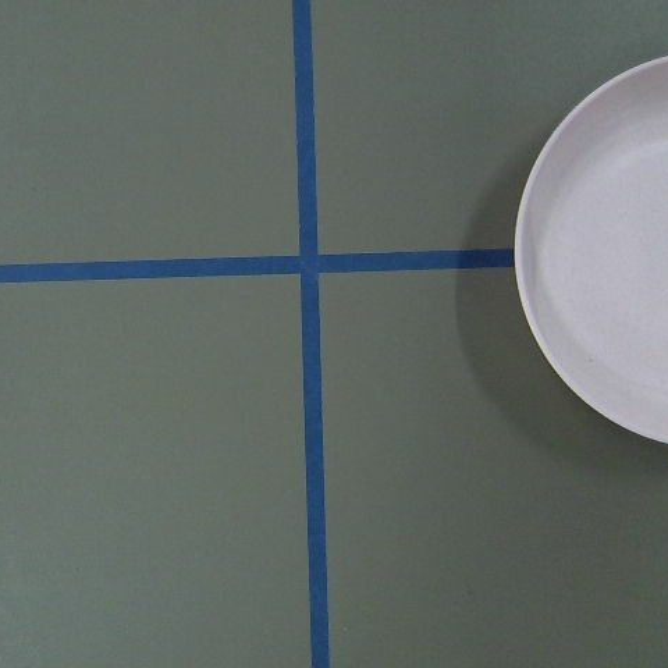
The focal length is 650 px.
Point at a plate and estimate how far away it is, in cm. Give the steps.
Pixel: (599, 233)
Edges: (599, 88), (599, 411)
Size in the image = 411 - 88 = 323 px
True size ~ 16.7 cm
Distance from the camera = focal length * true size / size in the image = 650 * 16.7 / 323 = 33.6 cm
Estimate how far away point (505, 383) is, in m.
0.361
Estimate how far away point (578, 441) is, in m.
0.360
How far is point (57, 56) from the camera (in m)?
0.365
